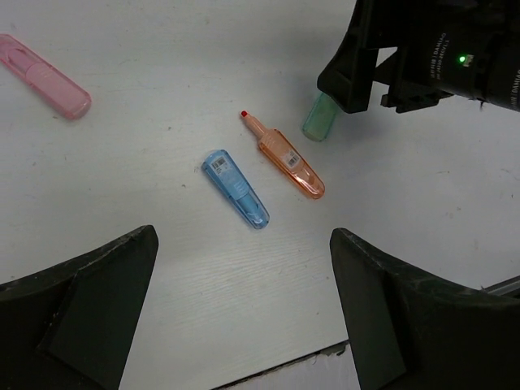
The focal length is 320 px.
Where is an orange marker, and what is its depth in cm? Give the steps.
Location: (273, 144)
Endpoints: (241, 112), (322, 193)
Size in the image = sqrt((322 - 241)^2 + (193 - 112)^2) = 115 px
Physical size: about 11.6 cm
Depth = focal length * physical size / size in the image = 320 * 11.6 / 115 = 32.3 cm
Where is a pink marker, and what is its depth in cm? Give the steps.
Location: (67, 97)
Endpoints: (32, 87), (50, 64)
Size in the image = sqrt((50 - 32)^2 + (87 - 64)^2) = 29 px
Physical size: about 2.4 cm
Depth = focal length * physical size / size in the image = 320 * 2.4 / 29 = 26.5 cm
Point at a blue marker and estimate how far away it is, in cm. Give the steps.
Location: (219, 166)
Endpoints: (210, 154), (266, 225)
Size in the image = sqrt((266 - 210)^2 + (225 - 154)^2) = 90 px
Physical size: about 8.6 cm
Depth = focal length * physical size / size in the image = 320 * 8.6 / 90 = 30.6 cm
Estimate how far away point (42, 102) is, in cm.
26.7
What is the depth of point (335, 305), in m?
0.34
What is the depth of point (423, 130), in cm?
39.3
